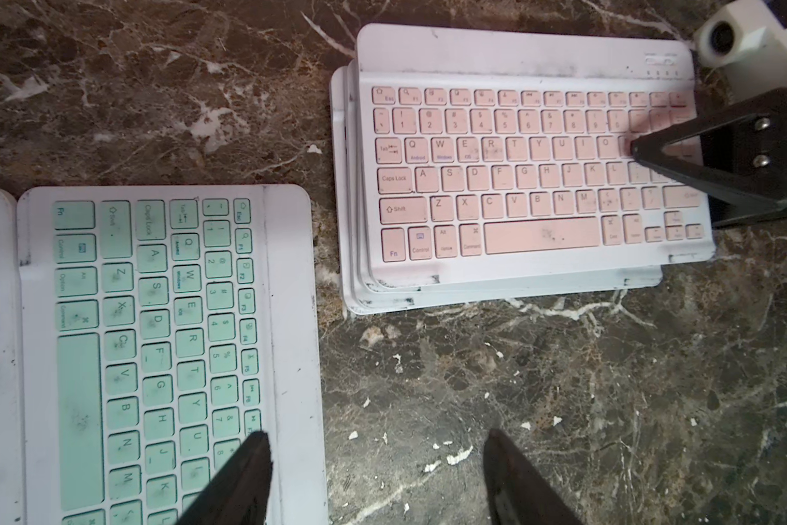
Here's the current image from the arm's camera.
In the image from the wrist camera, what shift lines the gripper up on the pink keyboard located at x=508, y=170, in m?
right 0.087, up 0.029
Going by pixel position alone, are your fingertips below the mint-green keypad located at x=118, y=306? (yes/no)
Yes.
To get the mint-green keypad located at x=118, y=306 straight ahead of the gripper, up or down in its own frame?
down
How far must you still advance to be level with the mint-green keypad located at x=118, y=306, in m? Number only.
0.095
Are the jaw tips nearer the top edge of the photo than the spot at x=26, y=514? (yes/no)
Yes.
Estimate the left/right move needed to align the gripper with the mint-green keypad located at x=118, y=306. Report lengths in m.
left 0.139
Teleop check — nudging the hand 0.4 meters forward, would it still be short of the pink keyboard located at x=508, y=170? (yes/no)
No.
